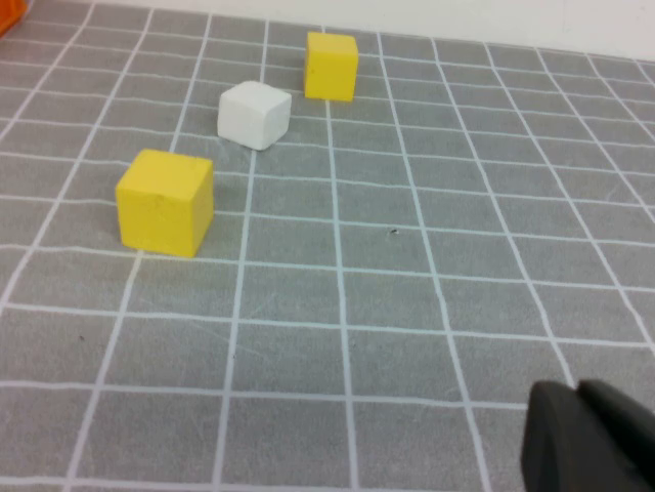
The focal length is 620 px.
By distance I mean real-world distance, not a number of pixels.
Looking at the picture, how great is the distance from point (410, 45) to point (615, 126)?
0.622ft

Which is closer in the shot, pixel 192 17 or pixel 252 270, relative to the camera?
pixel 252 270

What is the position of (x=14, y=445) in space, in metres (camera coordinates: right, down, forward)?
(-0.113, 0.068, 0.228)

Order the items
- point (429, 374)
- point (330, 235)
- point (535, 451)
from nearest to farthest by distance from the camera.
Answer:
point (535, 451), point (429, 374), point (330, 235)

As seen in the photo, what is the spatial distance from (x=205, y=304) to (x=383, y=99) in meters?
0.255

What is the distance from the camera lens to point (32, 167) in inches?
14.06

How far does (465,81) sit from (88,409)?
15.86 inches

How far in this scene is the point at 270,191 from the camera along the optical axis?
369 mm

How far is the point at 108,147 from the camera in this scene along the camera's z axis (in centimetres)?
38.2

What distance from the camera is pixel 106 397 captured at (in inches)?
9.78

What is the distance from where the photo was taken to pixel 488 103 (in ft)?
1.623

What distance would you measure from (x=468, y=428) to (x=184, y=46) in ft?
1.268

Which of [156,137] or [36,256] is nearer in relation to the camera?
[36,256]

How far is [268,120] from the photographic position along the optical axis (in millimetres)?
389

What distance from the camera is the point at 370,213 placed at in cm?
36.5

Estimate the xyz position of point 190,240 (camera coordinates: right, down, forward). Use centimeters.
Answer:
(-6.6, -0.9, 30.7)

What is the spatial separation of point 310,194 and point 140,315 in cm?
13.3

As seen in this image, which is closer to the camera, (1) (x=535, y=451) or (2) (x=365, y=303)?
(1) (x=535, y=451)

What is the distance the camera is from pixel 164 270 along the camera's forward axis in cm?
30.6

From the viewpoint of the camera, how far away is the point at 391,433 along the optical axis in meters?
0.253

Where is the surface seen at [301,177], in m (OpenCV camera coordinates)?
(-0.015, -0.051, 0.384)

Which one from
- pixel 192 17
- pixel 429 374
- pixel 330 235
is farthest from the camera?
pixel 192 17

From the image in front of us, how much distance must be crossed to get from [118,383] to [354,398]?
0.097m
